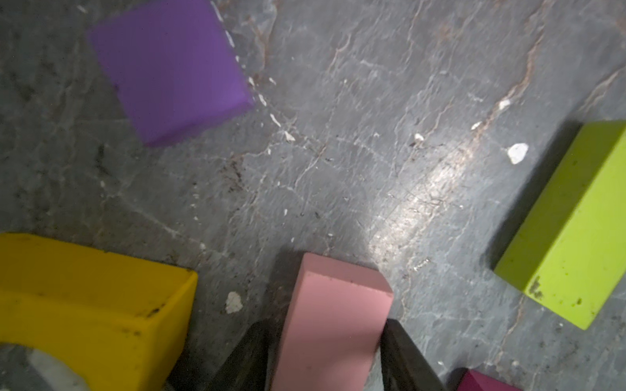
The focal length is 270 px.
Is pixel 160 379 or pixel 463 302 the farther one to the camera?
pixel 463 302

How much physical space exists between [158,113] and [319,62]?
0.048m

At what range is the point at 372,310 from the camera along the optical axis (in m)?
0.081

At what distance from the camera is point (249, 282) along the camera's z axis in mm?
95

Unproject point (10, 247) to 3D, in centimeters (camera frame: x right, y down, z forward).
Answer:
(-8.4, 1.3, 7.8)

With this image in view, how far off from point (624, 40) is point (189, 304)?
0.171m

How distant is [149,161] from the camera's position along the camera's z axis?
0.086 meters

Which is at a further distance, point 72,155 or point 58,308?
point 72,155

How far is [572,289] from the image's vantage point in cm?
8.4

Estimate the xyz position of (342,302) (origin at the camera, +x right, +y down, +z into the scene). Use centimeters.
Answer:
(0.9, 3.0, 8.1)

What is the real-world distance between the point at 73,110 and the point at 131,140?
18mm

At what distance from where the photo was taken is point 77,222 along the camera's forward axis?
0.089 meters

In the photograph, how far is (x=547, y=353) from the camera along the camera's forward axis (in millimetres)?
106

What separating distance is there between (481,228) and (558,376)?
0.241 ft

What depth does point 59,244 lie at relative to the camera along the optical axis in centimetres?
8.6

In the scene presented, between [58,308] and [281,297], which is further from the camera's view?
[281,297]

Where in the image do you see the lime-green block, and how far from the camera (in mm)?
(590, 223), 81 mm

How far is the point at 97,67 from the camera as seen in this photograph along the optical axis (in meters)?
0.081
